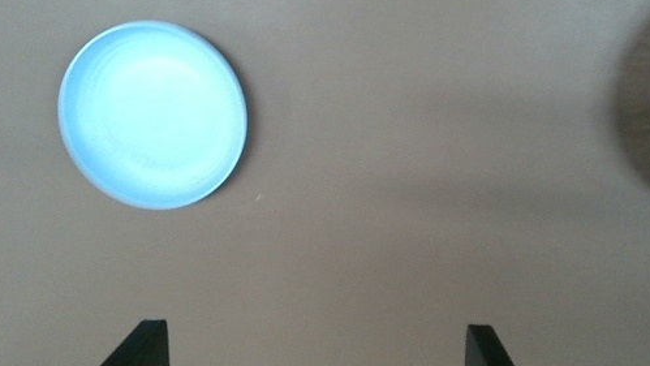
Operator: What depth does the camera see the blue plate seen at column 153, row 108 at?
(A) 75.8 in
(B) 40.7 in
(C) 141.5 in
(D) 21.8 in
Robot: (D) 21.8 in
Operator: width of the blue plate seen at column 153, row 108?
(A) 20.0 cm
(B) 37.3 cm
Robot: (A) 20.0 cm
